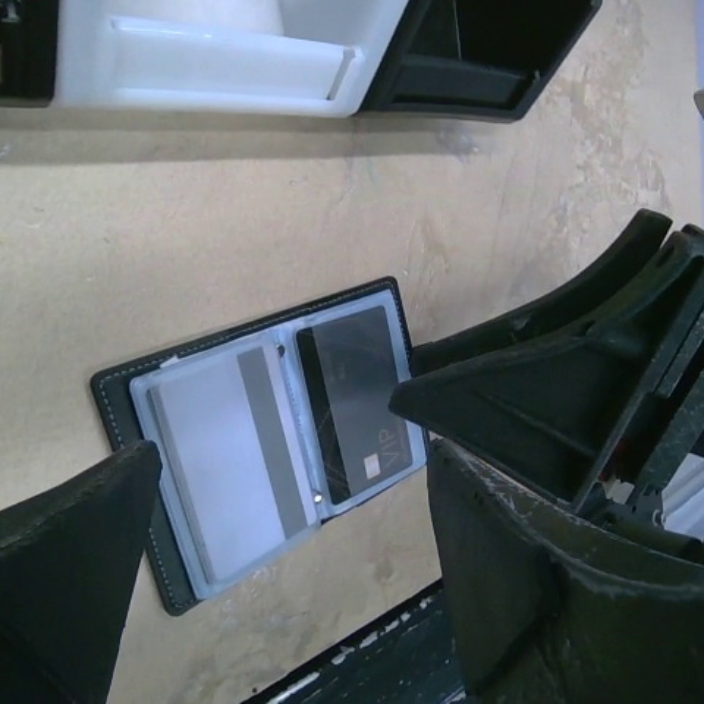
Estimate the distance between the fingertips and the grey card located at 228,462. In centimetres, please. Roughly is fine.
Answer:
Around 9 centimetres to the grey card located at 228,462.
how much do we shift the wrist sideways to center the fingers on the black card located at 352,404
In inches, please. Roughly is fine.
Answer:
1 inch to the right.
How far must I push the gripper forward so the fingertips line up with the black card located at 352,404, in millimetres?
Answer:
85 millimetres more.
